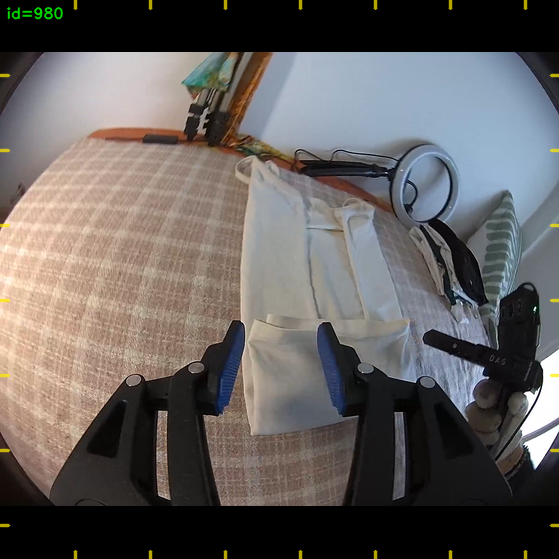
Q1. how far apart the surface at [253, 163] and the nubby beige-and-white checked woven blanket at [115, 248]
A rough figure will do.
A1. 23 centimetres

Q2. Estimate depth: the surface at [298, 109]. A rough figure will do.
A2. 33 centimetres

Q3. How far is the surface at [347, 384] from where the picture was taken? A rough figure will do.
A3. 7 centimetres

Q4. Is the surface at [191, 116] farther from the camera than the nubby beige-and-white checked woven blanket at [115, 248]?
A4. Yes

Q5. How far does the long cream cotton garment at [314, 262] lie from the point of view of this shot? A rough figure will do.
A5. 25 centimetres

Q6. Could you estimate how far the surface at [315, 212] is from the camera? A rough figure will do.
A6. 32 centimetres

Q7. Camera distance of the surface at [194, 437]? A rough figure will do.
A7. 4 centimetres

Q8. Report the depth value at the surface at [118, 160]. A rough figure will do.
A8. 23 centimetres

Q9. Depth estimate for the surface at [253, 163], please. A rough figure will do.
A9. 30 centimetres

